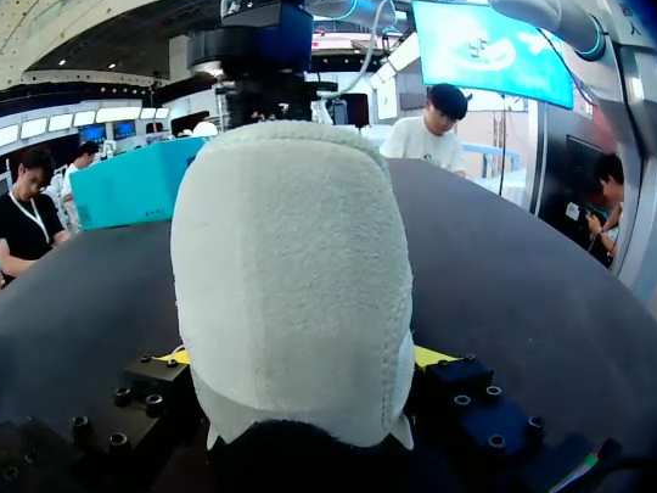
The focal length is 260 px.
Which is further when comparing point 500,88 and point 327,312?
point 500,88

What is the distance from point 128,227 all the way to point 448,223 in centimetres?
54.1

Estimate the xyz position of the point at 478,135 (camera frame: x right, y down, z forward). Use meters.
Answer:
(2.333, -1.677, 3.198)

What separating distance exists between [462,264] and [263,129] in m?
0.235

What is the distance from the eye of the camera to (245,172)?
53 mm

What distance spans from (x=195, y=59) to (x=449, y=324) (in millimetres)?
266

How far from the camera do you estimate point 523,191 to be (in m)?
1.487

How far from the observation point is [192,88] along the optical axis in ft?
16.832

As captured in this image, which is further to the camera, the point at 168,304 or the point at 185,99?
the point at 185,99

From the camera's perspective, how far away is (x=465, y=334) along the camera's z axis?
0.150 m

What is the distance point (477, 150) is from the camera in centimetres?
192.6

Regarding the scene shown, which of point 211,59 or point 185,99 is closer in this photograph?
point 211,59

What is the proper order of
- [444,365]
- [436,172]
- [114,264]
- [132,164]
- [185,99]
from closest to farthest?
[444,365]
[114,264]
[132,164]
[436,172]
[185,99]

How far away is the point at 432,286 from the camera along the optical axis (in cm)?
20.3

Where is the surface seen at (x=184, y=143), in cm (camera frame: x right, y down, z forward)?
(-26.9, -19.7, 40.3)

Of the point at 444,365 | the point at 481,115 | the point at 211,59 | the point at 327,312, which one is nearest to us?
the point at 327,312

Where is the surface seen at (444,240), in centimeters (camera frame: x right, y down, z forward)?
(13.7, -0.7, 28.2)

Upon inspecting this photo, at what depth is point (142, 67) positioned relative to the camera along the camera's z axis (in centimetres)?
422.8

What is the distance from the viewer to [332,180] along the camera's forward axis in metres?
0.055

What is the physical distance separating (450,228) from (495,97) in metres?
3.779

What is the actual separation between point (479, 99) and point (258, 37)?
422.4cm

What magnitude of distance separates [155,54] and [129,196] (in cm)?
744.8

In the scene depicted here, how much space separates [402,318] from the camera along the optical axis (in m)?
0.060
